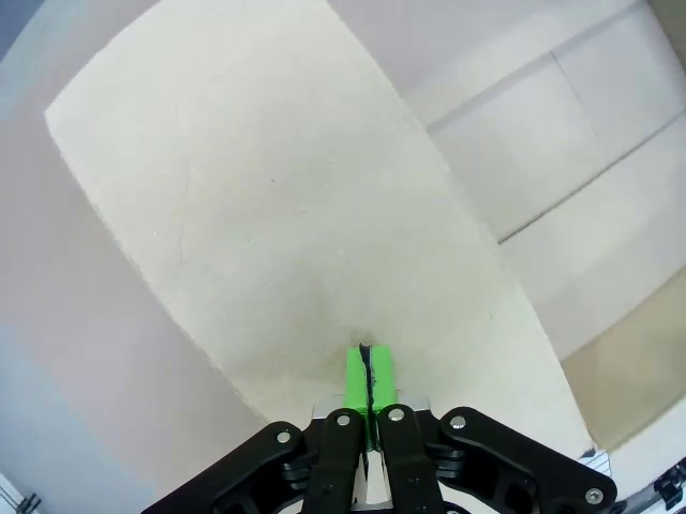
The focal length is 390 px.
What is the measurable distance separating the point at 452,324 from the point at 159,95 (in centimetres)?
16.2

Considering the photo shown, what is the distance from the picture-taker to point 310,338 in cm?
16.7

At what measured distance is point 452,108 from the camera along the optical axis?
235 mm

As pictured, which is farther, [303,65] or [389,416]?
[303,65]

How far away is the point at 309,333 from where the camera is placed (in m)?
0.166

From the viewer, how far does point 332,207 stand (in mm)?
153

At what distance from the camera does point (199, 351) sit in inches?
12.09

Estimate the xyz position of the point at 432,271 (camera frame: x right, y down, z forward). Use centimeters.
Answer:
(3.8, 0.4, 15.8)

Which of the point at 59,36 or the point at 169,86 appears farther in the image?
the point at 59,36

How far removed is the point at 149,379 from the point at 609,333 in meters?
0.412

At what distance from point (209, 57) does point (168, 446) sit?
371mm

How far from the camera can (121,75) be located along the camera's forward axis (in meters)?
0.140

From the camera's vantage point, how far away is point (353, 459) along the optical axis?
0.280 feet

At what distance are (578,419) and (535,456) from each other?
0.471ft

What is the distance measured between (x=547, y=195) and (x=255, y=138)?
207mm

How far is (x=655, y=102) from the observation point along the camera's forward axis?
0.215 meters

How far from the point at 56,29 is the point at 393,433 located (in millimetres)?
390

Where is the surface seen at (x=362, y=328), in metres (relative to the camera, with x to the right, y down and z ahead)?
(0.009, 0.029, 0.165)

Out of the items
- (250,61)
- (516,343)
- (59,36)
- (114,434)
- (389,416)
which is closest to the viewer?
(389,416)

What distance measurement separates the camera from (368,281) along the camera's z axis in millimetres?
160

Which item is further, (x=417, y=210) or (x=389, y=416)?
(x=417, y=210)

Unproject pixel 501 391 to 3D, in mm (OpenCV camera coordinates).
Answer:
(79, 64, 174)

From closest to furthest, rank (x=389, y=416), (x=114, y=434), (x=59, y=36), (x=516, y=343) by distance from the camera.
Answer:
(x=389, y=416) → (x=516, y=343) → (x=59, y=36) → (x=114, y=434)
